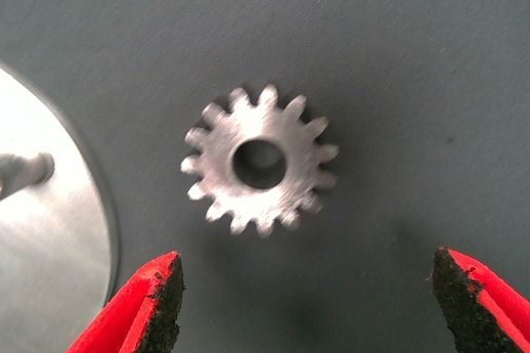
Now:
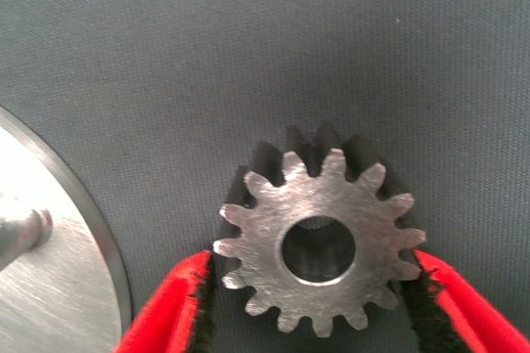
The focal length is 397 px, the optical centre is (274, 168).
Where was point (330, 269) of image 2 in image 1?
[271, 183]
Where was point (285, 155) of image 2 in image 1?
[234, 90]
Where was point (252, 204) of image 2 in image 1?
[210, 128]
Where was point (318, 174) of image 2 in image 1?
[257, 103]
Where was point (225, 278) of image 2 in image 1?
[191, 189]
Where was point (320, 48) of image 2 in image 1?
[264, 21]
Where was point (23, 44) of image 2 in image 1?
[33, 19]
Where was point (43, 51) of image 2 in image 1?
[50, 25]
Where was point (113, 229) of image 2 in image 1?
[104, 169]
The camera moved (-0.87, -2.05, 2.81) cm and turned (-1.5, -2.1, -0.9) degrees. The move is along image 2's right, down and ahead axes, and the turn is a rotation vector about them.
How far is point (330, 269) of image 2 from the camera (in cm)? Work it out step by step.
In image 1: (271, 183)
Lens distortion: small
Corrected for the turn = (271, 183) rotated by (1.5, 2.1, 0.9) degrees = (285, 173)
Disparity in y = 173 − 269 = -96 px
Pixels from centre = 173 − 168 = 5 px
Depth = (focal length × move down − pixels from centre × move ahead) / disparity = (397 × (-2.05) − 5 × 2.81) / (-96) = (-813.85 − 14.05) / (-96) = -827.9 / (-96) = 8.6 cm
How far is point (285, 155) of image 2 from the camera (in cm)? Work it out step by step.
In image 1: (234, 90)
Lens distortion: small
Corrected for the turn = (234, 90) rotated by (1.5, 2.1, 0.9) degrees = (250, 79)
Disparity in y = 79 − 155 = -76 px
Pixels from centre = 79 − 168 = -89 px
Depth = (focal length × move down − pixels from centre × move ahead) / disparity = (397 × (-2.05) − (-89) × 2.81) / (-76) = (-813.85 − (-250.09)) / (-76) = -563.76 / (-76) = 7.4 cm
